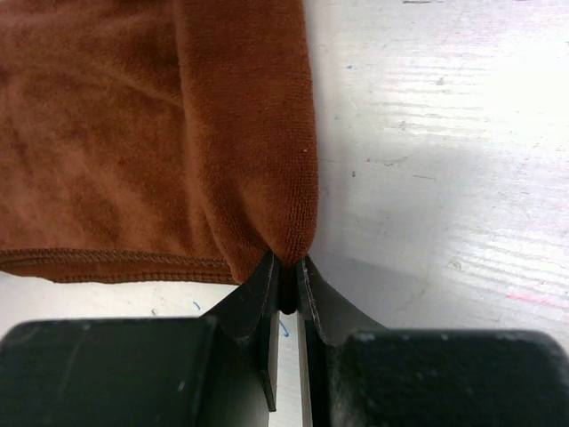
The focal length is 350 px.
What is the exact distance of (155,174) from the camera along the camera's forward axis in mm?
170

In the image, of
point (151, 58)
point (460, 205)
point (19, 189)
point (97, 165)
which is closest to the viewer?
point (460, 205)

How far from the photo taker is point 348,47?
137 mm

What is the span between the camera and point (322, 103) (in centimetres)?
14.5

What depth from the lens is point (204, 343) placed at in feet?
0.109

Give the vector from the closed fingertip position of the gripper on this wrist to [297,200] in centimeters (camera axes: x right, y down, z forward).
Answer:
(0.4, -2.5, -1.1)

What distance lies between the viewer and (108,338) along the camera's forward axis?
0.033 meters

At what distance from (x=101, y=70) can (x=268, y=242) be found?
11.8cm

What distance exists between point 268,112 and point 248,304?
81 millimetres

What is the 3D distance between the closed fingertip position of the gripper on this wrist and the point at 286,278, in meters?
0.014

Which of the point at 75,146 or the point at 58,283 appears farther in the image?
the point at 58,283

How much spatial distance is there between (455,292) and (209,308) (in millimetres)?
120

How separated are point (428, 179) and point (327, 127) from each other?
46mm

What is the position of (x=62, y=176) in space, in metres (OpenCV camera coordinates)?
(-0.129, -0.024, 0.195)

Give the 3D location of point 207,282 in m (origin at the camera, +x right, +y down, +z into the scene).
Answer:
(-0.043, 0.032, 0.177)

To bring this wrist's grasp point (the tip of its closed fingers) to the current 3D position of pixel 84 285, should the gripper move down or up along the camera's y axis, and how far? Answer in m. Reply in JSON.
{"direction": "down", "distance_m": 0.024}

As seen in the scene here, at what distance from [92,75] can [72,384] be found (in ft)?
0.601

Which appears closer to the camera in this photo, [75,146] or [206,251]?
[206,251]

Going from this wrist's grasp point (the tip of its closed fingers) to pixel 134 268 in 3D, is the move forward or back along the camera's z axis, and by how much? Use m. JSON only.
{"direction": "forward", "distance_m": 0.040}

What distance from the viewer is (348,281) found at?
0.508 feet

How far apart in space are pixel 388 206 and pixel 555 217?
2.28 inches

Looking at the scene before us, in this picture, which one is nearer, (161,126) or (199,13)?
(199,13)

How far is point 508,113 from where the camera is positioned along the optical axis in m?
0.122

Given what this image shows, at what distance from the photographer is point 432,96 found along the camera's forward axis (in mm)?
129

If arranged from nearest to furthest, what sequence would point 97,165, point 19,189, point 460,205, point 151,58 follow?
point 460,205 < point 151,58 < point 97,165 < point 19,189

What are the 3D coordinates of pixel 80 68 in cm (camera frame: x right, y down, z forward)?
(-10.5, -7.5, 17.2)

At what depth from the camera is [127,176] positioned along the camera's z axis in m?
0.176
